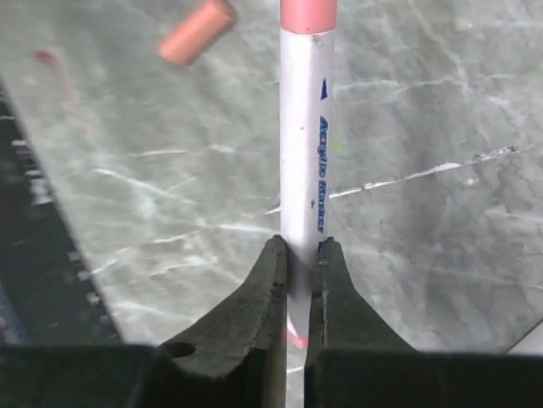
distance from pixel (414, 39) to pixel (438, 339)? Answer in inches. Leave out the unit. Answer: 5.1
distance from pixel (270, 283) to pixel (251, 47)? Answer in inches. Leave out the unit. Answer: 5.0
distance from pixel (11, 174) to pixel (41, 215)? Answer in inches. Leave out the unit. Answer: 1.0
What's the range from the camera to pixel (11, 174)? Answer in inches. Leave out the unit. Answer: 10.6
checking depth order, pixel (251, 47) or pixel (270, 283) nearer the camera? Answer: pixel (270, 283)
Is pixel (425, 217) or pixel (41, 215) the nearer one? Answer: pixel (425, 217)
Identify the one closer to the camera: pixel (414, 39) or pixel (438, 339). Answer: pixel (414, 39)
